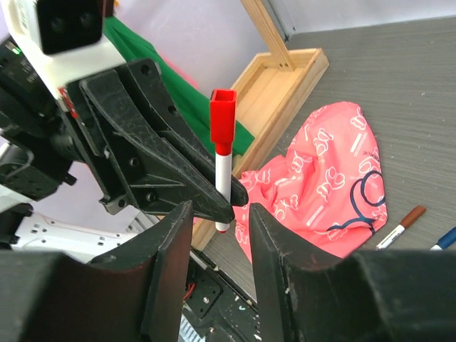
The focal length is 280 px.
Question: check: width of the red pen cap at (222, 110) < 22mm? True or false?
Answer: true

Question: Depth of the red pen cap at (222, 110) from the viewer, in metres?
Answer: approximately 0.129m

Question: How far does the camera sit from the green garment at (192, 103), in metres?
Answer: approximately 0.642m

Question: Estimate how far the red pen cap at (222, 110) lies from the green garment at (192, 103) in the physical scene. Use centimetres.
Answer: approximately 53.5cm

